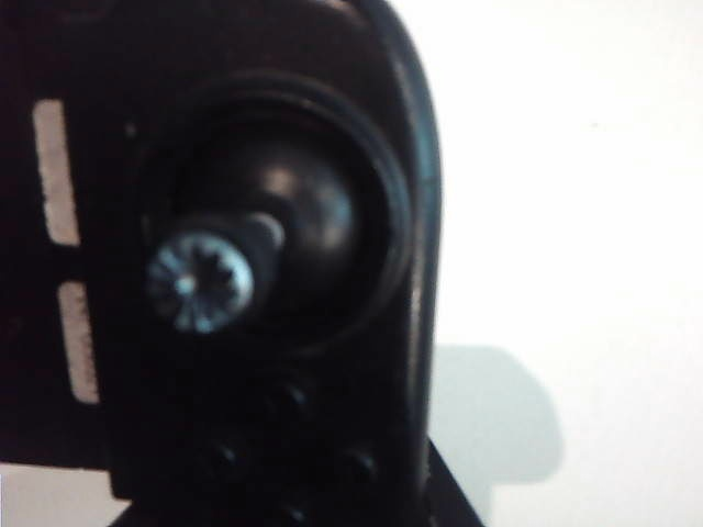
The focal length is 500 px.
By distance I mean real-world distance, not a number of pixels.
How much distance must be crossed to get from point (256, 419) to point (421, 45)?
0.066 meters

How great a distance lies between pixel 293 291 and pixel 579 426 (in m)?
0.079

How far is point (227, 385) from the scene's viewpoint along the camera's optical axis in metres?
0.067

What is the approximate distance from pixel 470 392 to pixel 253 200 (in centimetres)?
7.1

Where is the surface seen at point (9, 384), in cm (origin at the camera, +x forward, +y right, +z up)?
(8.0, -5.6, -2.0)

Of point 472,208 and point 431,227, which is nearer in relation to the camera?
point 431,227

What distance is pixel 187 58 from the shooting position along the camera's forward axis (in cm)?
6.0

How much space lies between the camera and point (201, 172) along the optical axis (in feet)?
0.205

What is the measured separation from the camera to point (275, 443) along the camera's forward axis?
6.9cm

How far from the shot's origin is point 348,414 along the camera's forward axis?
6.9 cm

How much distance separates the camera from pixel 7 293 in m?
0.075

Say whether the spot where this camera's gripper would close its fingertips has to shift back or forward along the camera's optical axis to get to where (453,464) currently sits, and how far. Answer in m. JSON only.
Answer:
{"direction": "forward", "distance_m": 0.020}

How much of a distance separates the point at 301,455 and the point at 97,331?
33mm

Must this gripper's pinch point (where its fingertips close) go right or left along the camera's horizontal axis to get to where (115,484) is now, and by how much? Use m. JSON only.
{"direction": "left", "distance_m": 0.027}

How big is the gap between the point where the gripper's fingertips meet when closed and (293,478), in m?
0.027

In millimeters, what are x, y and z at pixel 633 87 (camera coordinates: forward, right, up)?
(85, 47, 30)

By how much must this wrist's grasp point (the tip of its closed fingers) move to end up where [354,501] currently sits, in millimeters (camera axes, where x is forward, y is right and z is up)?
(-24, 8, 3)

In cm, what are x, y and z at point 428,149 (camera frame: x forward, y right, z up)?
(6.4, 0.9, 1.4)

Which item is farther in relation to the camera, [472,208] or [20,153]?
[472,208]

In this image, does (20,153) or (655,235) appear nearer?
(20,153)

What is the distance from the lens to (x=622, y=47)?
8.3cm

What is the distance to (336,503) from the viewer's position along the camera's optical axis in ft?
0.234

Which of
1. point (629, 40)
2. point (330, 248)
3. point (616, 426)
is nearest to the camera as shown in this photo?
point (330, 248)

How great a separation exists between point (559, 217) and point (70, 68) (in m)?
0.081

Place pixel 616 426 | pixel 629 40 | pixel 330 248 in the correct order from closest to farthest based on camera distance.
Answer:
pixel 330 248 → pixel 629 40 → pixel 616 426

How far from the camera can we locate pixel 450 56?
0.283 ft

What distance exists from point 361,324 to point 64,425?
5.4 centimetres
